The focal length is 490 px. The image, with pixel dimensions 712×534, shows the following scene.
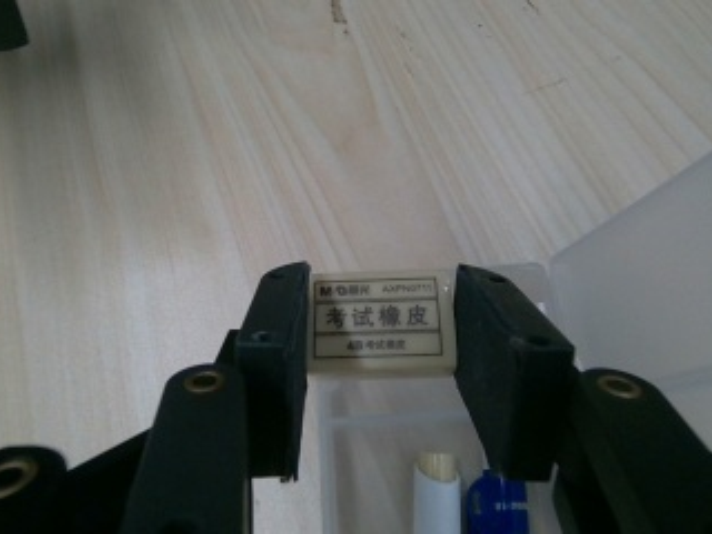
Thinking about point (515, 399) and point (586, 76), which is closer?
point (515, 399)

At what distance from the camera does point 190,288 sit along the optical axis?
0.172 metres

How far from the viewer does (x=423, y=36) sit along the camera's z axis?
21.7 cm

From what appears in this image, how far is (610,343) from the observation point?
0.151 meters

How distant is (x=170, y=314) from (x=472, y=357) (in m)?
0.119

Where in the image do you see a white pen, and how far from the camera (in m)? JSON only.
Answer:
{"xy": [441, 490], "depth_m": 0.134}

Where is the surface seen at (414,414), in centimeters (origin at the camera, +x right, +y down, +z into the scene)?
(1.8, 4.7, 15.4)

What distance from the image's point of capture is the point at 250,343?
0.068 meters

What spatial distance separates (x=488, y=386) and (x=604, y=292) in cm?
9.7

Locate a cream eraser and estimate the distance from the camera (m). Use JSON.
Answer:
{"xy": [379, 319], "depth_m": 0.096}

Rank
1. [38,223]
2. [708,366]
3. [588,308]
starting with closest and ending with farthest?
[708,366]
[588,308]
[38,223]

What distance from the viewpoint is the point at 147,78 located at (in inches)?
8.33

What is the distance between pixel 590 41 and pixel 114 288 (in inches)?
8.69

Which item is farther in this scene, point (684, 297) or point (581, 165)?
point (581, 165)

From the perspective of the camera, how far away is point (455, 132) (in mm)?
196

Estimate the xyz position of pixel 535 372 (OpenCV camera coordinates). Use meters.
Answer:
(0.025, 0.015, 0.069)

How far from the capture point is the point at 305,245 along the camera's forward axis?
177 millimetres

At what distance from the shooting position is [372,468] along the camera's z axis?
0.148m
